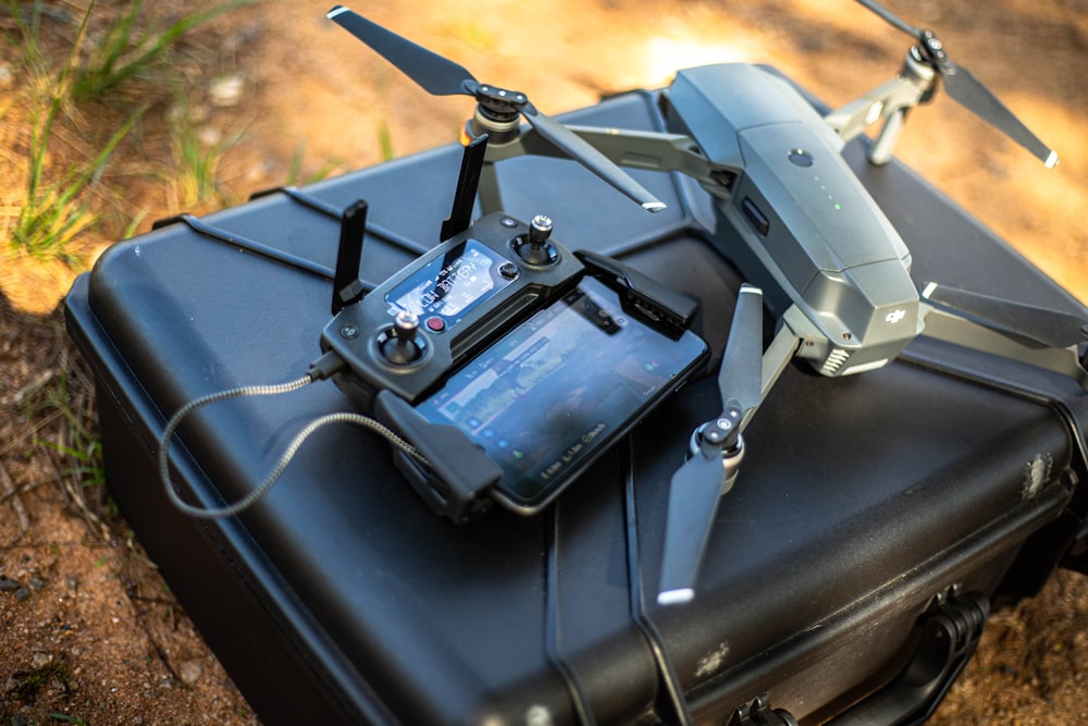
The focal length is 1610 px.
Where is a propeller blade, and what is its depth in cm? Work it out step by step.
Location: (689, 525)
Endpoints: (670, 604), (705, 453)
Span in pixels = √((705 − 670)² + (604 − 453)²) = 155 px
Physical span ≈ 8.2 cm
Depth = focal length × physical span ÷ span in pixels = 1610 × 8.2 ÷ 155 = 85.2 cm
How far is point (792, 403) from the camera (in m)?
0.993
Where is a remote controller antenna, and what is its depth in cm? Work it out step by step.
Location: (349, 257)
Endpoints: (342, 309), (359, 199)
Span in pixels = √((359 − 342)² + (309 − 199)²) = 111 px
Physical span ≈ 6.2 cm
Depth = focal length × physical span ÷ span in pixels = 1610 × 6.2 ÷ 111 = 89.9 cm
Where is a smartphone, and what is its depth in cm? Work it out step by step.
Location: (561, 391)
Endpoints: (474, 441), (690, 332)
Span in pixels = √((690 − 474)² + (441 − 332)²) = 242 px
Physical span ≈ 13.8 cm
Depth = focal length × physical span ÷ span in pixels = 1610 × 13.8 ÷ 242 = 91.8 cm
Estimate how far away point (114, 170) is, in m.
1.345
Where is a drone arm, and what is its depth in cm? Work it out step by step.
Location: (620, 150)
Endpoints: (492, 144), (727, 170)
Span in pixels = √((727 − 492)² + (170 − 144)²) = 236 px
Physical span ≈ 15.1 cm
Depth = focal length × physical span ÷ span in pixels = 1610 × 15.1 ÷ 236 = 103.0 cm
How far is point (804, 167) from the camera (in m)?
0.987
